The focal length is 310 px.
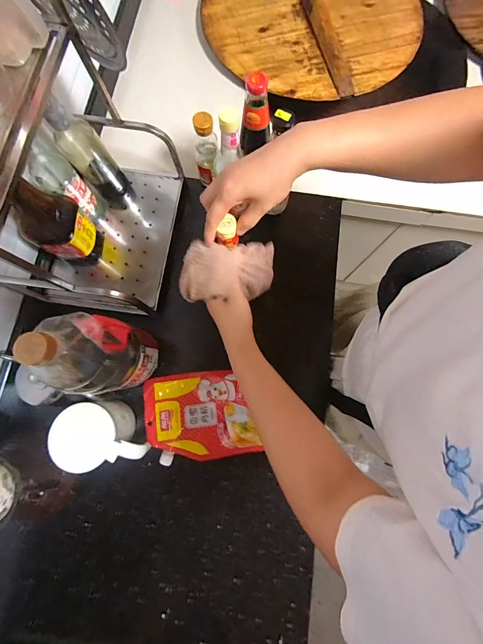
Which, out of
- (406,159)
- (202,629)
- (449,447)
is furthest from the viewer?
(202,629)

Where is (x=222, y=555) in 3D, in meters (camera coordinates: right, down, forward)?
(-0.030, 0.388, 0.569)

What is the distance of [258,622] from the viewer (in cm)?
54.9

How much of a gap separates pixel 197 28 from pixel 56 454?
98.2 centimetres

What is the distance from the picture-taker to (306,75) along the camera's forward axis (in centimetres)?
67.6

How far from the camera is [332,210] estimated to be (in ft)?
2.184

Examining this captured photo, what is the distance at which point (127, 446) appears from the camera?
51.0 cm

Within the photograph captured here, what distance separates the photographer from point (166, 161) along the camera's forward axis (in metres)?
0.663

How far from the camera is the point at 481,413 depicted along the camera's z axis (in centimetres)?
21.6

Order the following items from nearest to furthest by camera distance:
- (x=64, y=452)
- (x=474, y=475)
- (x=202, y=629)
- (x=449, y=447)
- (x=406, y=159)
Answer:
(x=474, y=475), (x=449, y=447), (x=406, y=159), (x=64, y=452), (x=202, y=629)

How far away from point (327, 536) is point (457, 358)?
0.205 metres

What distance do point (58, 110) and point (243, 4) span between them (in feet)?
2.034

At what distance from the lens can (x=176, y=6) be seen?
0.750 meters

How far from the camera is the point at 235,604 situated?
21.85 inches

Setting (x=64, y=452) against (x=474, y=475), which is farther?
(x=64, y=452)

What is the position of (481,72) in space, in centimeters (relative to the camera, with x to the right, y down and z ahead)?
(60.7, -63.3, 71.1)

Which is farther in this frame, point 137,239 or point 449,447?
point 137,239

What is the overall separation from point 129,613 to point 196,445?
0.882ft

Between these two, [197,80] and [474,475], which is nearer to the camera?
[474,475]

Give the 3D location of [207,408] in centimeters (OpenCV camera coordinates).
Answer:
(-6.0, 15.0, 58.5)

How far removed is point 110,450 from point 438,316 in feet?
1.566

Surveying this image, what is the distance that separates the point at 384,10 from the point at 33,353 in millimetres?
1053

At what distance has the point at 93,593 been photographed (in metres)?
0.571
